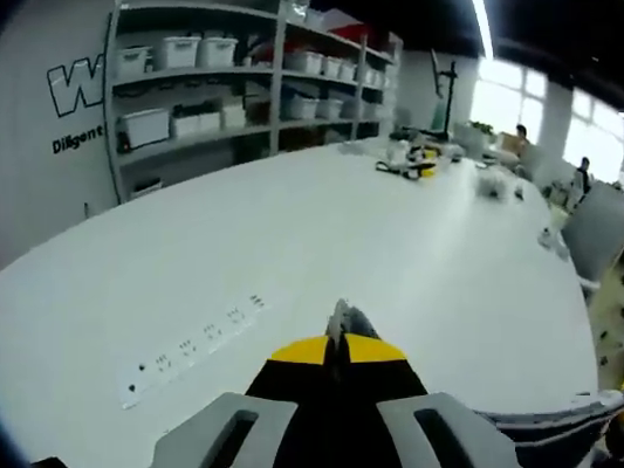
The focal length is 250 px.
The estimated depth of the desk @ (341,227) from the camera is 0.54 m.
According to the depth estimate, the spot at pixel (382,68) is 3.77 m from the camera.
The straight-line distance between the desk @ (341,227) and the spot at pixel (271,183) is 0.32 m.
